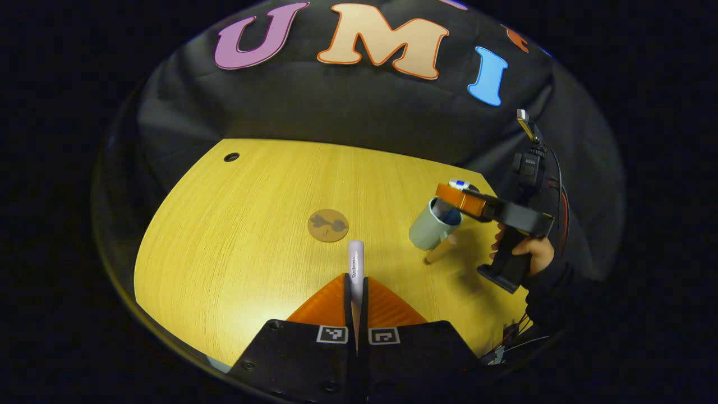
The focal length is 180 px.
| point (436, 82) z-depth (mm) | 371 |
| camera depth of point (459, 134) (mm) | 526 |
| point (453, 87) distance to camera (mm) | 377 |
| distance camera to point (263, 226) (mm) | 326 |
